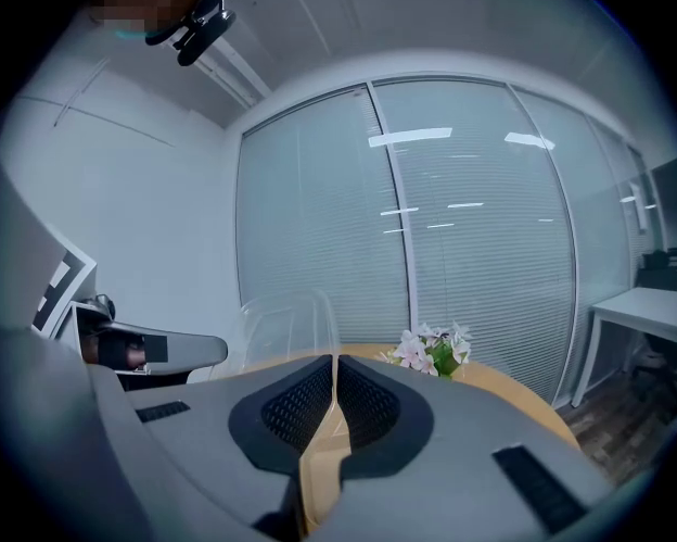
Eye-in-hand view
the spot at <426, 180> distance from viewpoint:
27in
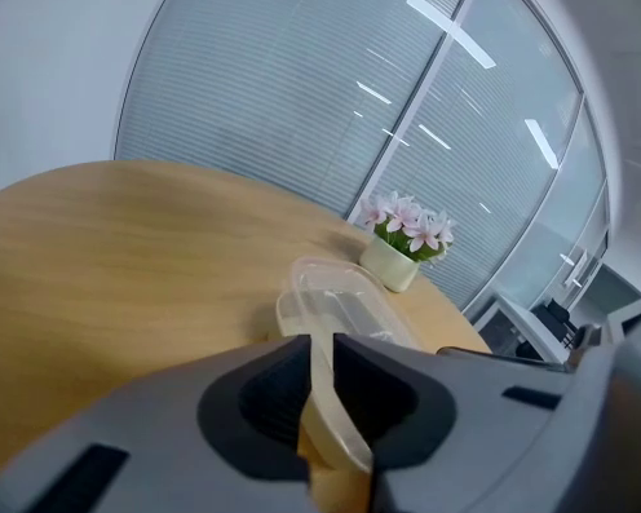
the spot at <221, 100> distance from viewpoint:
20in
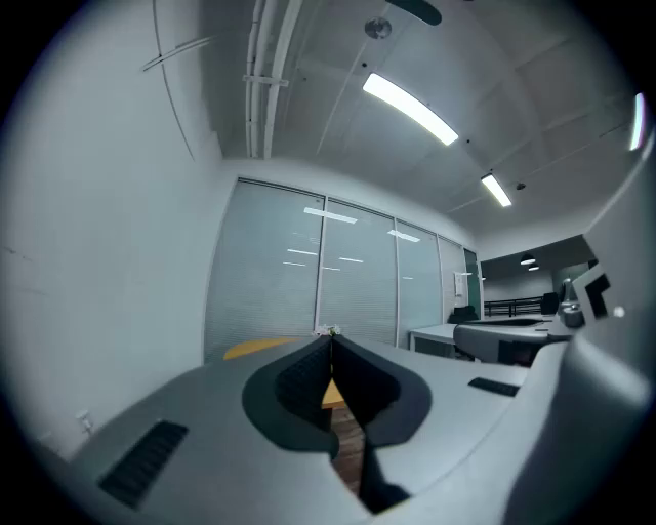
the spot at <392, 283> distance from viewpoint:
74in
